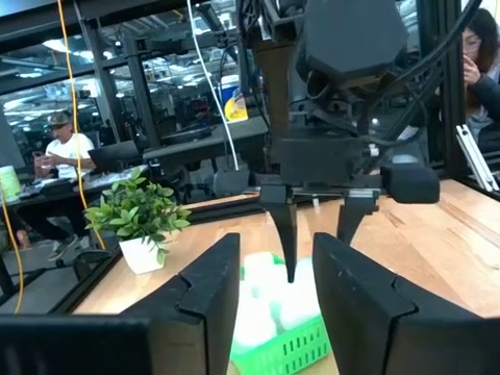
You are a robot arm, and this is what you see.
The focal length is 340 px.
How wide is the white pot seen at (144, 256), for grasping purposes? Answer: Around 66 millimeters.
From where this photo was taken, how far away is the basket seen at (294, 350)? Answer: Around 300 millimeters.
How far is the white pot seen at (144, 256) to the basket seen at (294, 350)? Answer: Around 366 millimeters.
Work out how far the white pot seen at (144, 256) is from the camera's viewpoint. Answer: Around 589 millimeters.
